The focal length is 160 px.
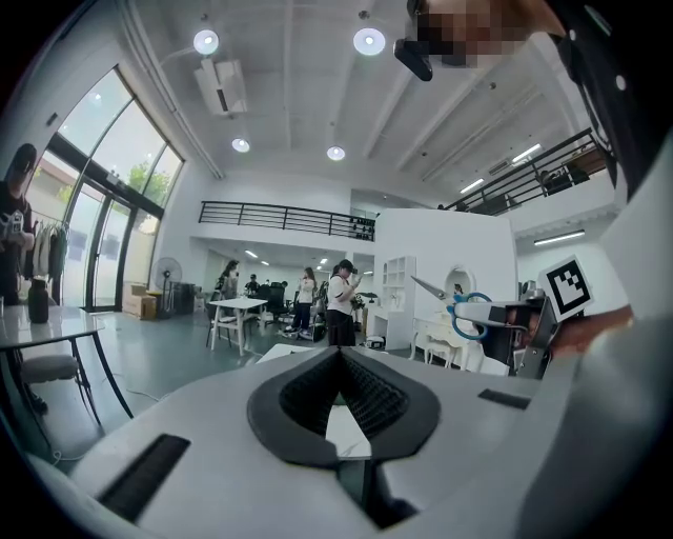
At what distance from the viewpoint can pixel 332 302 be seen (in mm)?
2129

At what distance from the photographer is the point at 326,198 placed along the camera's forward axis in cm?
526.8

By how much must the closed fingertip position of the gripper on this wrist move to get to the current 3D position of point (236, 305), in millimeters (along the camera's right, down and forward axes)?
(-1491, 491, 1950)

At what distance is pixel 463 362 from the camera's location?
4.382 ft

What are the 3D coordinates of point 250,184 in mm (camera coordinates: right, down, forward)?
(-3044, -2939, 4790)

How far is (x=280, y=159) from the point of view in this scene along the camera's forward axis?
4944 mm

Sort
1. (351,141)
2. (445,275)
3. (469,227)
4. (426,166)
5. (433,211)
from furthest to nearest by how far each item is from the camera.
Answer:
(426,166) > (351,141) > (433,211) > (445,275) > (469,227)

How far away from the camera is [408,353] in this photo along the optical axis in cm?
261.7

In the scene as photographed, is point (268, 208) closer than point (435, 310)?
No

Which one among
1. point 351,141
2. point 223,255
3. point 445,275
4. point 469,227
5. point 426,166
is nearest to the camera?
point 469,227

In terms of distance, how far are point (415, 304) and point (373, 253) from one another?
2.560 metres

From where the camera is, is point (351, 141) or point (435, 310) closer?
point (435, 310)

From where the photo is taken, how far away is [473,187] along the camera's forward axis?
521.8 centimetres

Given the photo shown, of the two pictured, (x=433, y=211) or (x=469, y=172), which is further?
(x=469, y=172)

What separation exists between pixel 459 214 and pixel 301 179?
16.395ft

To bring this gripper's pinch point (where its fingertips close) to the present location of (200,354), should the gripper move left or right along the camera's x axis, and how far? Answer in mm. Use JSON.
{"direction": "left", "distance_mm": 1979}

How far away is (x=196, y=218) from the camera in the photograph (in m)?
4.132

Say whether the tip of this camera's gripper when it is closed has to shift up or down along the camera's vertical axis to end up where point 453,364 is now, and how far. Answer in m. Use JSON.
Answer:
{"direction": "down", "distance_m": 1.390}

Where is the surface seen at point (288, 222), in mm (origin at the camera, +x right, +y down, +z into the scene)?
(-1586, -1485, 4906)

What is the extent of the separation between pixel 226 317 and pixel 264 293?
174.8 cm

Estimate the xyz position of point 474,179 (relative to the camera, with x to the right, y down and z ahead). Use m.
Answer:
(5.903, -3.846, 5.051)

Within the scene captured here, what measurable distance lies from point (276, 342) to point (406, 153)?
712.2 centimetres

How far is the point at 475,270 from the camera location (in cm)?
178.0

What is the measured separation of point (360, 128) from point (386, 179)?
2.205 metres

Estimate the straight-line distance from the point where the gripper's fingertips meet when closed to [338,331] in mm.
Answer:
2105

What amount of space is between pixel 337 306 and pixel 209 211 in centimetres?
551.7

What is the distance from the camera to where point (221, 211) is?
176.71 inches
